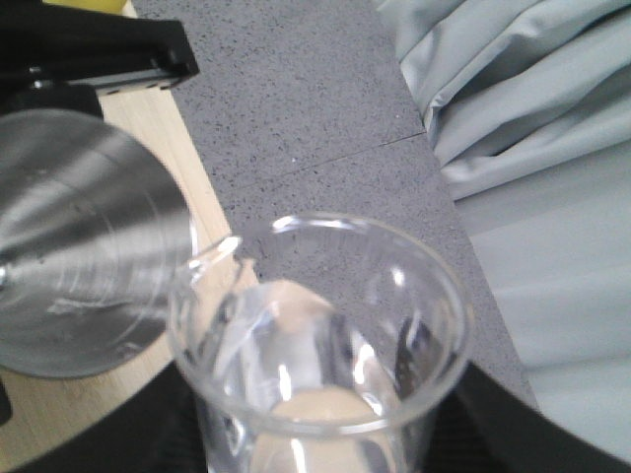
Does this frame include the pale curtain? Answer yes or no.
yes
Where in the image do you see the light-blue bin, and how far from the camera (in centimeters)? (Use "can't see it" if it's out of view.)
can't see it
